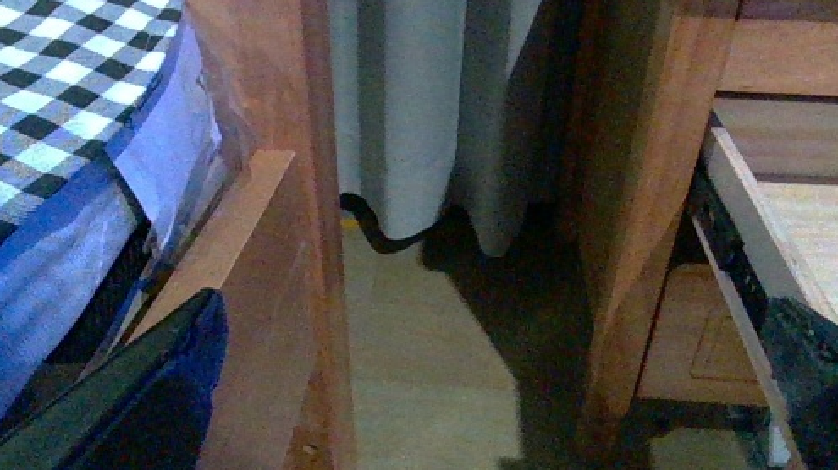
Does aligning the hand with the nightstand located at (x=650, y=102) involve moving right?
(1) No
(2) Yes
(2)
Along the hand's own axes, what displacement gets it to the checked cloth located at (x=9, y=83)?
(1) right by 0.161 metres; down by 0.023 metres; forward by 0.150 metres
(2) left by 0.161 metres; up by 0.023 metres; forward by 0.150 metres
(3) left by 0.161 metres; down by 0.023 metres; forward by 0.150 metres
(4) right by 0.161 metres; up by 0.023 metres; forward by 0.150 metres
(3)
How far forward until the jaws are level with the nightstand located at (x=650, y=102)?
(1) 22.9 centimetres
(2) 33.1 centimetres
(2)
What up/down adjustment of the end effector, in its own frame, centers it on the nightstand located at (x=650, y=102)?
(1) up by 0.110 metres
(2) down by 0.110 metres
(2)
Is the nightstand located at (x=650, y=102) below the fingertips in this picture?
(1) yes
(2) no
(2)
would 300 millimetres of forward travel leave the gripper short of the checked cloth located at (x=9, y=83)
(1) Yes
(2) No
(2)
